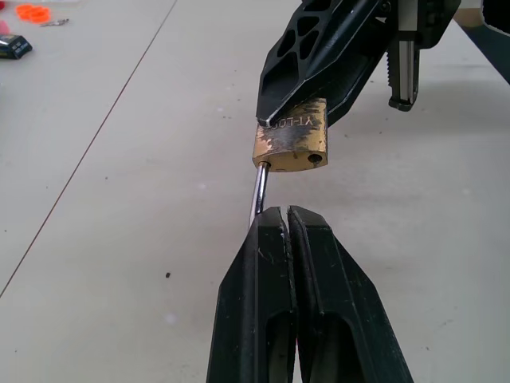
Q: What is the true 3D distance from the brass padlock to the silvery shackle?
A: 2.1 cm
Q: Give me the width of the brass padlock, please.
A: 2.4 cm
